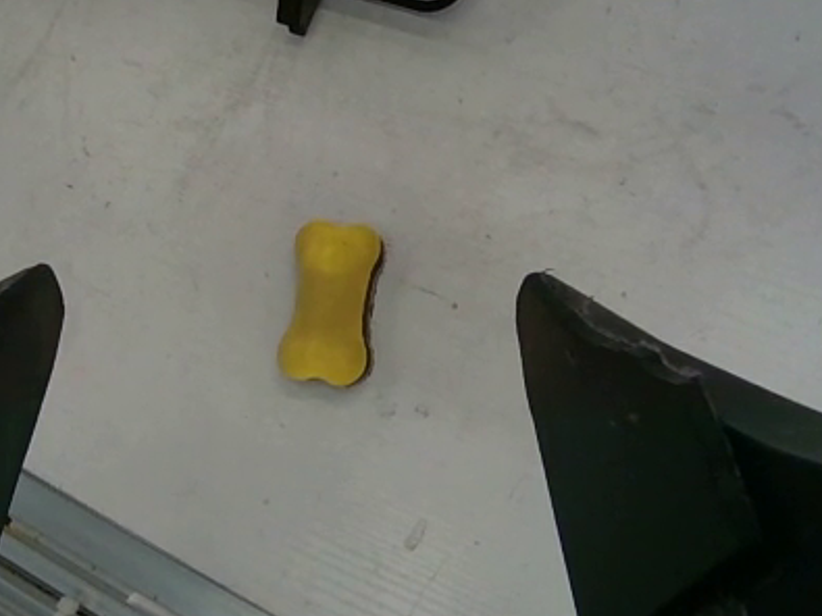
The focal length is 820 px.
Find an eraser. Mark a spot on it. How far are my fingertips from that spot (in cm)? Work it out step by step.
Where the fingertips would meet: pixel (286, 288), depth ≈ 14.9 cm
Eraser: pixel (331, 302), depth ≈ 36.6 cm
Forward = object depth - fingertip depth = 36.6 - 14.9 = 21.7 cm
Right of the fingertips ≈ 1.1 cm
Down from the fingertips ≈ 3.0 cm
Distance = √(forward² + right² + down²) = √(21.7² + 1.1² + 3.0²) = 21.9 cm
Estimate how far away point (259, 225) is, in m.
0.402
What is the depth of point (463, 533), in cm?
34.4
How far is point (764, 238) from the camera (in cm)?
34.5
